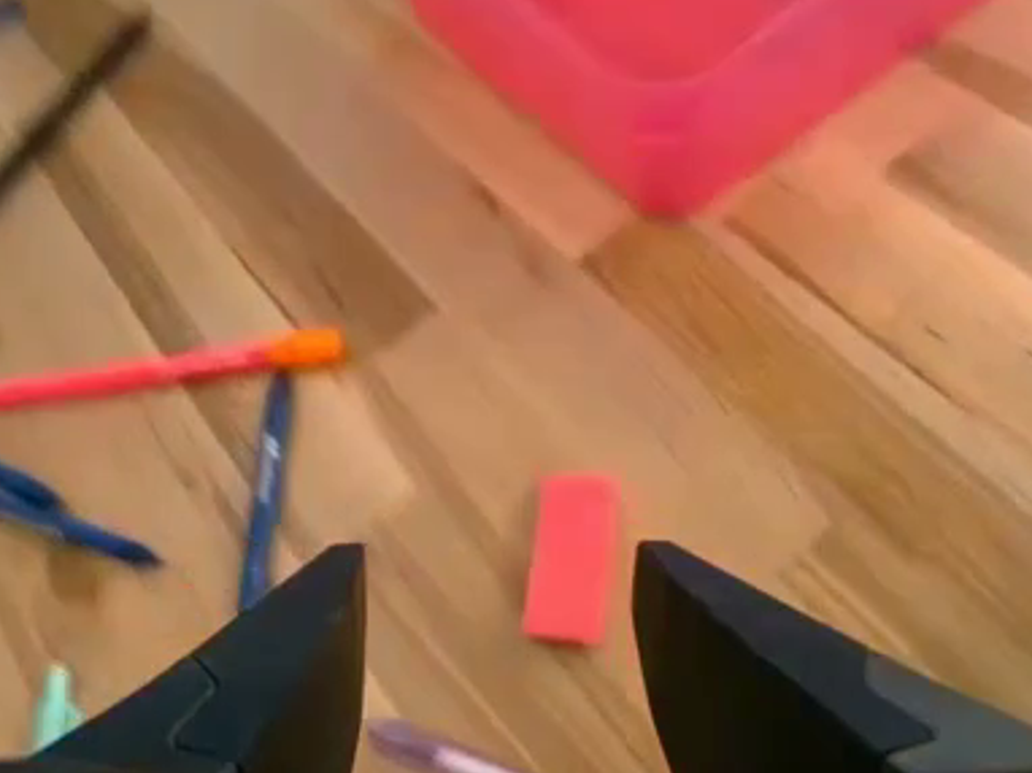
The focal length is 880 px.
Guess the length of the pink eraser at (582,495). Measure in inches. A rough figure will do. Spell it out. Two inches.
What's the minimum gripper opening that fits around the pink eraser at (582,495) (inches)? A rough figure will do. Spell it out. One inch.
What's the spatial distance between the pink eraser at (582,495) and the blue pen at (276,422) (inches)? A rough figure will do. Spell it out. Four inches.
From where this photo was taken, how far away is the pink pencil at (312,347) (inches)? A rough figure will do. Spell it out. Twelve inches.
